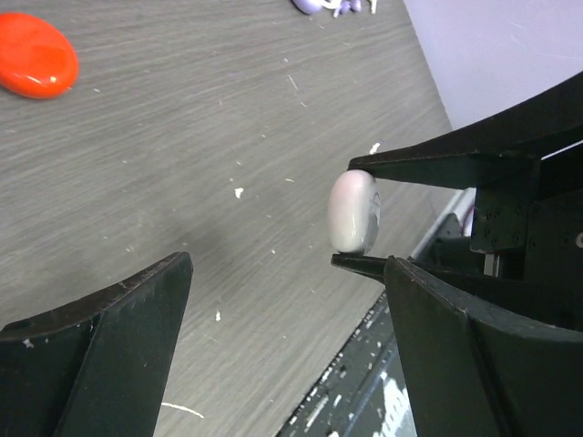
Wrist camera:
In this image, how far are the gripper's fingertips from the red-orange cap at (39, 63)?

19.4 centimeters

